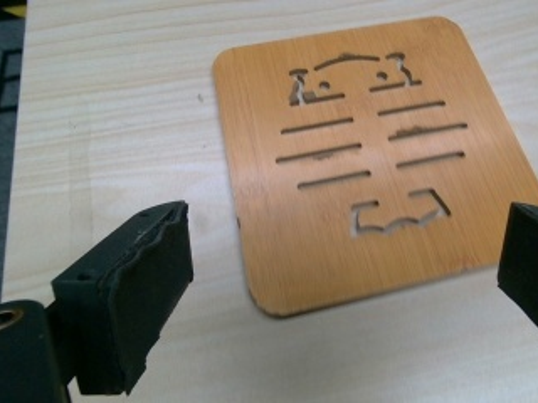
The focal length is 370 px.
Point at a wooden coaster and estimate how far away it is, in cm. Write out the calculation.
Pixel: (380, 168)
Edge pixels: (233, 186), (515, 139)
Apparent span = sqrt((515 - 233)^2 + (186 - 139)^2) = 286 px
True span ≈ 14.2 cm
Distance = focal length * true span / apparent span = 370 * 14.2 / 286 = 18.4 cm
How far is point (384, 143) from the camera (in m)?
0.181
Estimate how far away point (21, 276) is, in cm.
15.4
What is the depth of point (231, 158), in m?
0.175
